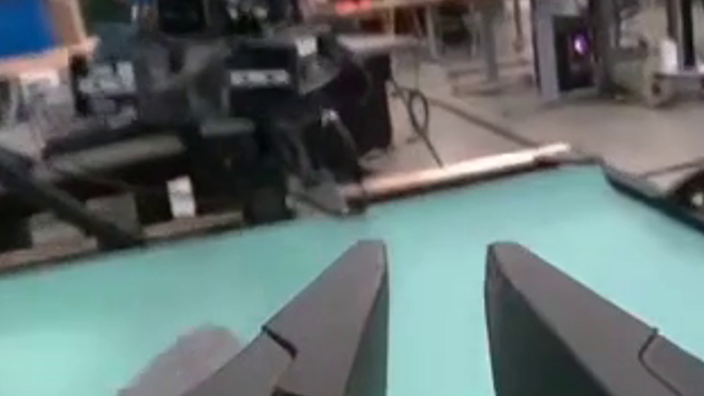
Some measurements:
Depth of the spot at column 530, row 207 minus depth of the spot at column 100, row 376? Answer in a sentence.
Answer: The difference in camera distance, the spot at column 530, row 207 minus the spot at column 100, row 376, is 7.1 inches.
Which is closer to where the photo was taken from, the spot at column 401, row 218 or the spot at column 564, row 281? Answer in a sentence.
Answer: Between the spot at column 401, row 218 and the spot at column 564, row 281, the one that comes first in depth is the spot at column 564, row 281.
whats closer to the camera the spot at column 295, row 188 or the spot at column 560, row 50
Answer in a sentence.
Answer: From the camera's viewpoint, the closer of the spot at column 295, row 188 and the spot at column 560, row 50 is the spot at column 295, row 188.
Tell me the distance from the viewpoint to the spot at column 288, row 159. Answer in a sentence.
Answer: Measured from the camera, the spot at column 288, row 159 is 31.0 inches away.
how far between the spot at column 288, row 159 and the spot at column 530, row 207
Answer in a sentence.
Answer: The 3D distance between the spot at column 288, row 159 and the spot at column 530, row 207 comes to 10.1 inches.
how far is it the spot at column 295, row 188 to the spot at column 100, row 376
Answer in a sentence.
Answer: The actual distance between the spot at column 295, row 188 and the spot at column 100, row 376 is close to 12.6 inches.
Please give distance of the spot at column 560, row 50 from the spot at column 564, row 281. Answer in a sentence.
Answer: As the crow flies, the spot at column 560, row 50 to the spot at column 564, row 281 is 175.3 inches.
